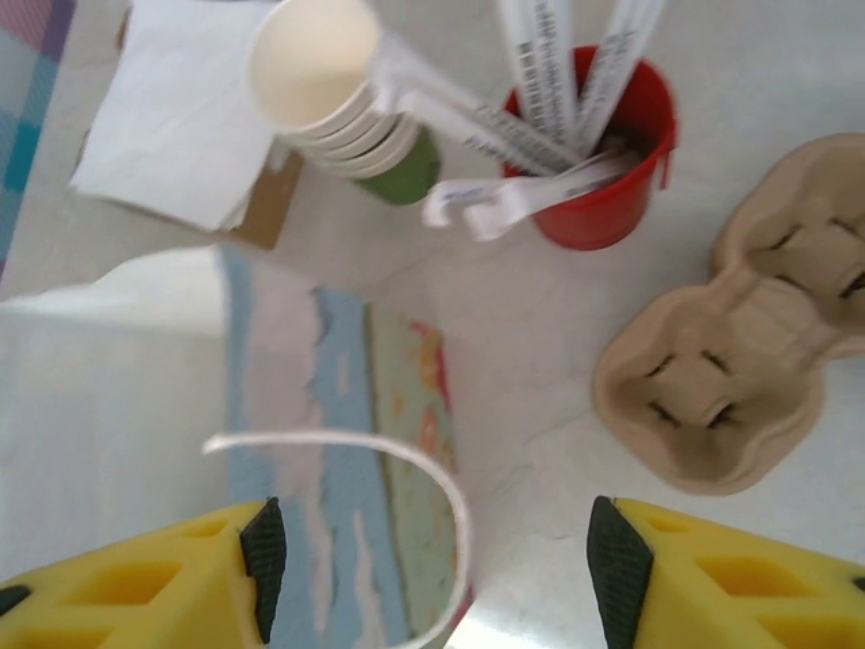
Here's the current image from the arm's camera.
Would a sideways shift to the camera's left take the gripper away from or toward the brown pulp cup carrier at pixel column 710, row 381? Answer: Away from
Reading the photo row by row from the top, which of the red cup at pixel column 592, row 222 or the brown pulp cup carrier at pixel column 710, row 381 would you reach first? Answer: The red cup
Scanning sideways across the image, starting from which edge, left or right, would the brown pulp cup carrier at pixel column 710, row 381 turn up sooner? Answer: Right
